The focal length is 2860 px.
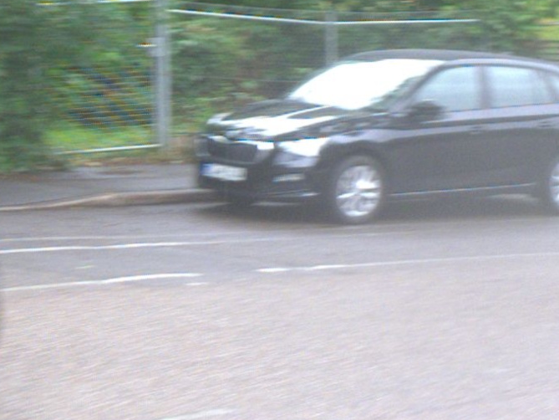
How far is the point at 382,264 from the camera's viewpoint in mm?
21498

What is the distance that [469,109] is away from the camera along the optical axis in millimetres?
25800

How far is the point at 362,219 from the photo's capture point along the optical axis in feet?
82.6

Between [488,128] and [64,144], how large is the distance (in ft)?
13.1

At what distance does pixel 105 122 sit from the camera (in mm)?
30538

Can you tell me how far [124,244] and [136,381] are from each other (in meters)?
7.38

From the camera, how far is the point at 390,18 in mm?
30523

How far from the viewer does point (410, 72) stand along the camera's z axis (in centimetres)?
2716

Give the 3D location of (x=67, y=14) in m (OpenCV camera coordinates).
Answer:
(-2.01, -1.84, 27.10)

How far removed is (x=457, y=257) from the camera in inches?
880

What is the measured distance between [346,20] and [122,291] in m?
13.6

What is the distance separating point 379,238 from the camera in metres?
23.4

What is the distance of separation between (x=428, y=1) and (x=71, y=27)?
6.24 meters

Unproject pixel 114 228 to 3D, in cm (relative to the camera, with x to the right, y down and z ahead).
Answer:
(-132, 15, 2282)

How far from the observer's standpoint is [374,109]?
25.4 m

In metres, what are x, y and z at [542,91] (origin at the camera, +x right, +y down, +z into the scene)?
(2.44, -1.09, 26.81)

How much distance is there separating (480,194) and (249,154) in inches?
117
